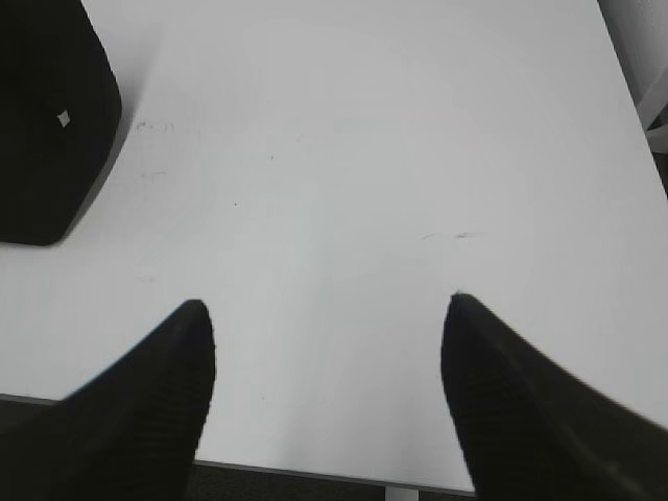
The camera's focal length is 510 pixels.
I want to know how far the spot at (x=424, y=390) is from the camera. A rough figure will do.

Depth: 0.32 meters.

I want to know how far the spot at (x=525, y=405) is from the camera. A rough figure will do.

Depth: 0.08 meters.

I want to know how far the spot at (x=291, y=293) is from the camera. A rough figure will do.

Depth: 0.35 meters.

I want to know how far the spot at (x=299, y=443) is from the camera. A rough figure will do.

Depth: 0.30 meters.

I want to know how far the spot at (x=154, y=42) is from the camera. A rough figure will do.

Depth: 0.49 meters.

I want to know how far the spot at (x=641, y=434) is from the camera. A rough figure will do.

Depth: 0.07 meters.

